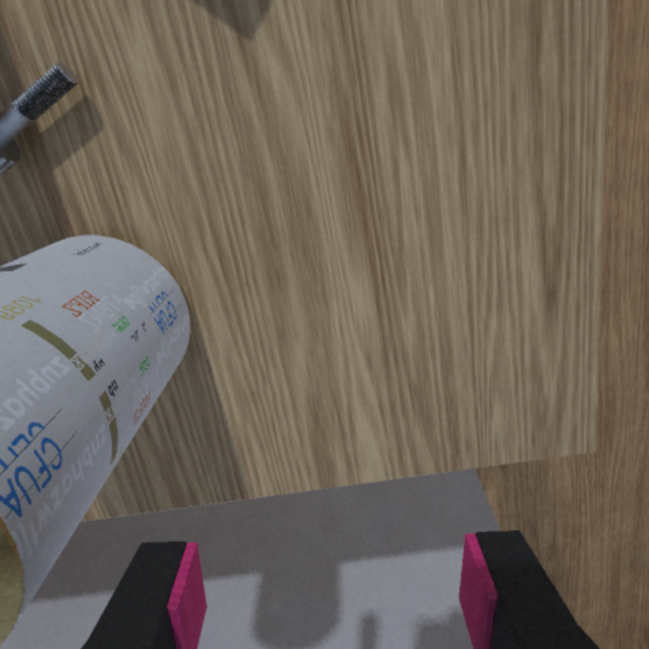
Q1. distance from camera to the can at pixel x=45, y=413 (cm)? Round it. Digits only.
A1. 10

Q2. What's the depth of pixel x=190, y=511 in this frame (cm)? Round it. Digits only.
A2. 60

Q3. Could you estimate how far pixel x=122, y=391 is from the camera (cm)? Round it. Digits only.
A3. 13

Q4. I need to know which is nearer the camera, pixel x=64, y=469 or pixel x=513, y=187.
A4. pixel x=64, y=469

